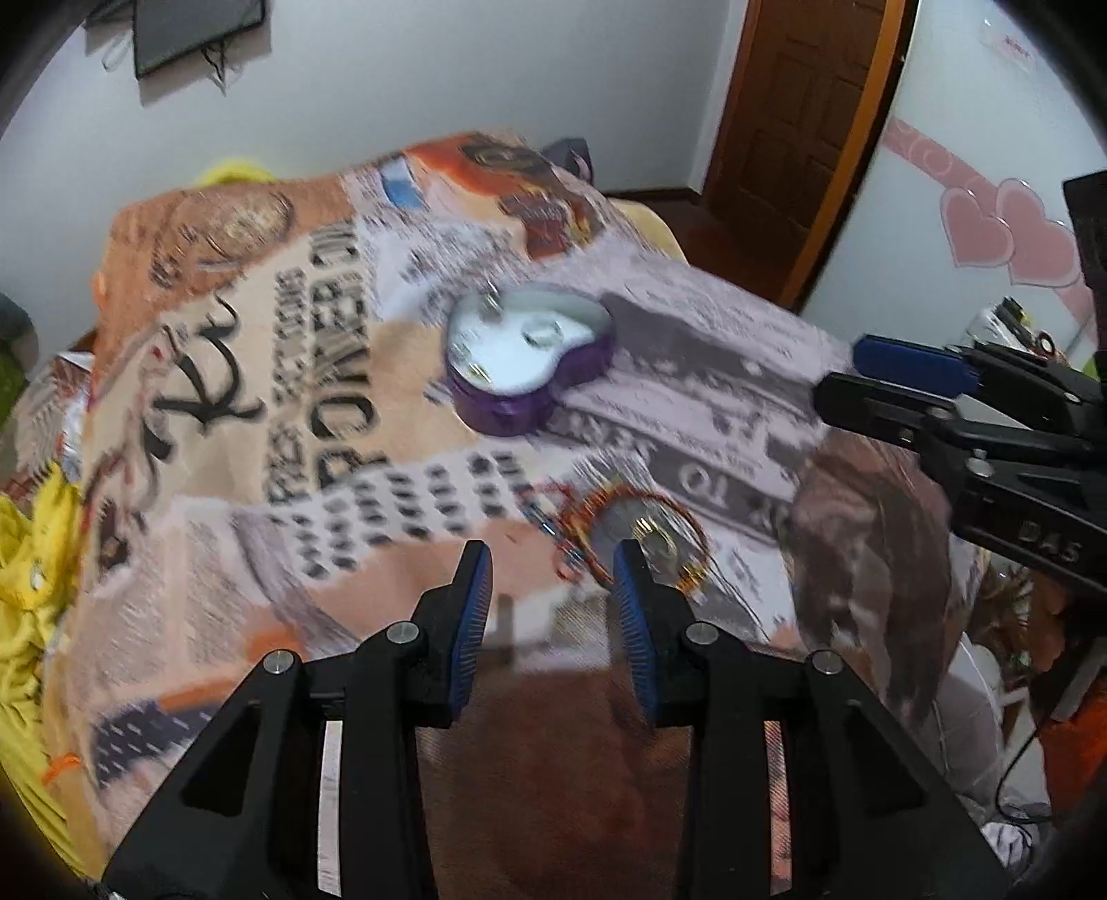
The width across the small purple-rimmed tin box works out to 93 millimetres.
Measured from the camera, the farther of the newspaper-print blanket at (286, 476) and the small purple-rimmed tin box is the small purple-rimmed tin box.
